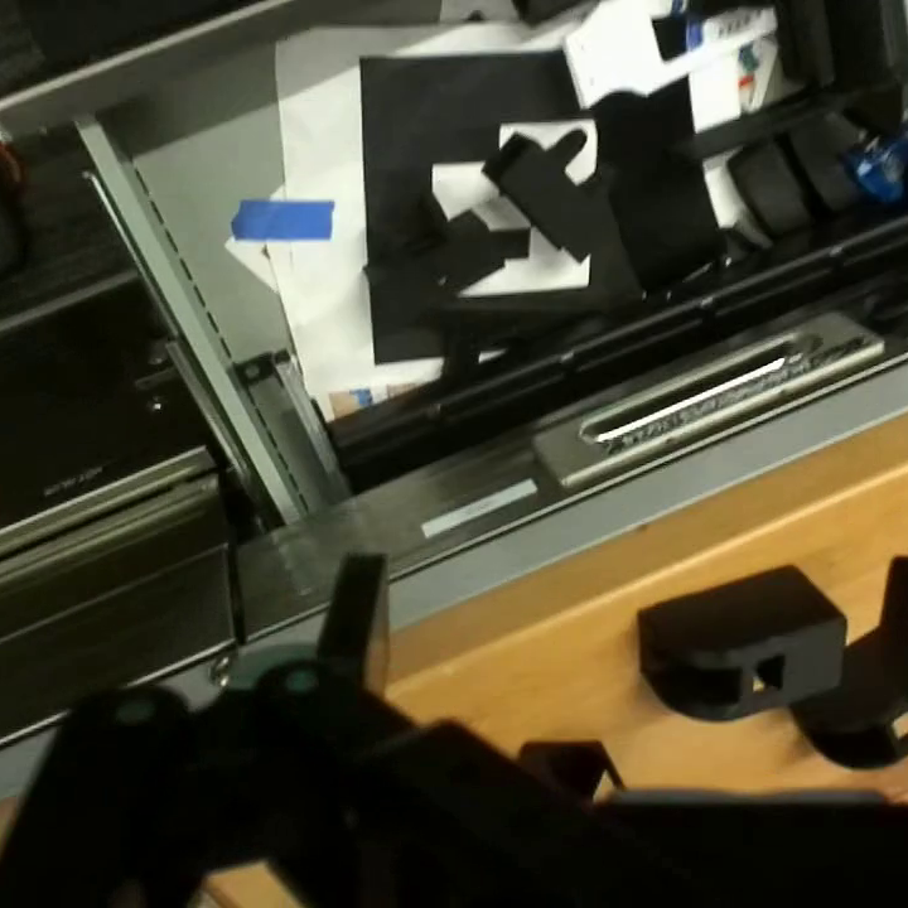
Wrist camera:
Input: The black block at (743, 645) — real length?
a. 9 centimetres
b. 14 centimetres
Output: a. 9 centimetres
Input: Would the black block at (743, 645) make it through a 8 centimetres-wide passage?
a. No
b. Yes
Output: b. Yes
